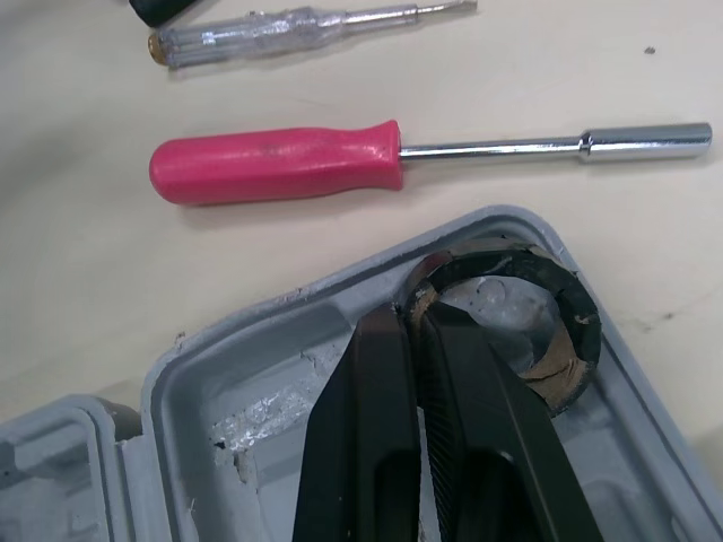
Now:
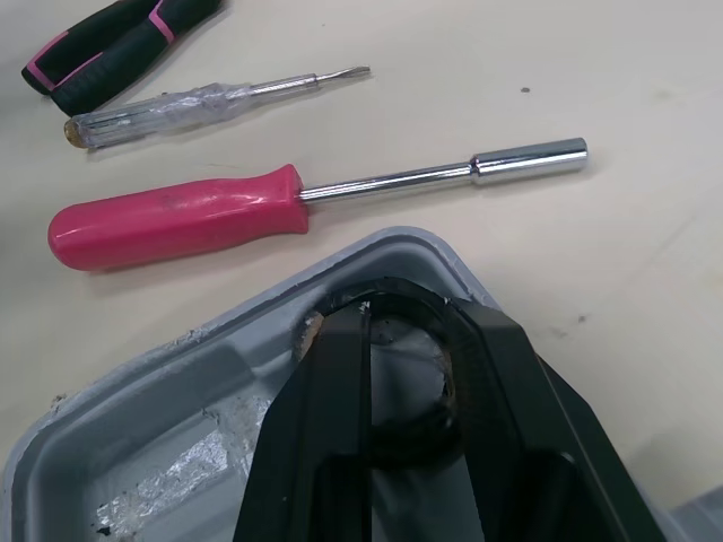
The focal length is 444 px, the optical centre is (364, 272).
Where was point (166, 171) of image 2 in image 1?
[254, 101]
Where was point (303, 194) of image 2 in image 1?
[403, 152]
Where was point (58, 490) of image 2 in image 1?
[181, 409]
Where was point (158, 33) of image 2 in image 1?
out of view
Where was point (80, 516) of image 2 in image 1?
[200, 430]
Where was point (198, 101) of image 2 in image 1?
[289, 26]
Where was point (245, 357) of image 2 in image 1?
[346, 315]
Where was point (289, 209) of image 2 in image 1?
[391, 169]
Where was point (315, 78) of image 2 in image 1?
[416, 10]
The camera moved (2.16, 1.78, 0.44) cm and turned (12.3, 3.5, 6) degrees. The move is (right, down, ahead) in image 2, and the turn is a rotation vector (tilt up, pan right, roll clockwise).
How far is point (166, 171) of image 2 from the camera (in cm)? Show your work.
Same point in image 1: (254, 101)
Lens distortion: small
Without the rotation = (254, 101) rotated by (-12.3, -3.5, -6) degrees = (220, 214)
Disparity in x = 220 − 166 = 54 px
Pixels from centre = 220 − 364 = -144 px
Depth = (focal length × move right − pixels from centre × move ahead) ÷ disparity = (444 × 2.16 − (-144) × 0.44) ÷ 54 = (959.04 − (-63.36)) ÷ 54 = 1022.4 ÷ 54 = 18.9 cm
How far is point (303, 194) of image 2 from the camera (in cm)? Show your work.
Same point in image 1: (403, 152)
Lens distortion: small
Without the rotation = (403, 152) rotated by (-12.3, -3.5, -6) degrees = (367, 248)
Disparity in x = 367 − 303 = 64 px
Pixels from centre = 367 − 364 = 3 px
Depth = (focal length × move right − pixels from centre × move ahead) ÷ disparity = (444 × 2.16 − 3 × 0.44) ÷ 64 = (959.04 − 1.32) ÷ 64 = 957.72 ÷ 64 = 15.0 cm
